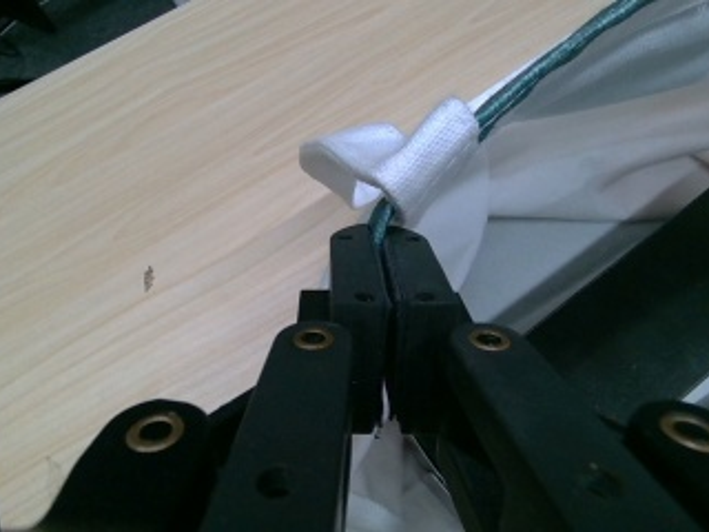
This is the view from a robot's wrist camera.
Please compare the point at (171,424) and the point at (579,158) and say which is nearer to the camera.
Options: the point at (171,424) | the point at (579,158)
the point at (171,424)
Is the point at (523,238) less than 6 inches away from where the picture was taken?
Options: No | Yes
No
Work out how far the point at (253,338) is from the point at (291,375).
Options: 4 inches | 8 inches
8 inches
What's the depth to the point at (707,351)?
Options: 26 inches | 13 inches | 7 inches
7 inches
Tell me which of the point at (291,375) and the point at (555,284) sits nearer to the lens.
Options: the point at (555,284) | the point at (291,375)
the point at (291,375)
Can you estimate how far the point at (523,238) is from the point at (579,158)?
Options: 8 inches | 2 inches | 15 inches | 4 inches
2 inches
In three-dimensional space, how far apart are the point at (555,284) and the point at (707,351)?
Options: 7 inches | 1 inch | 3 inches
3 inches
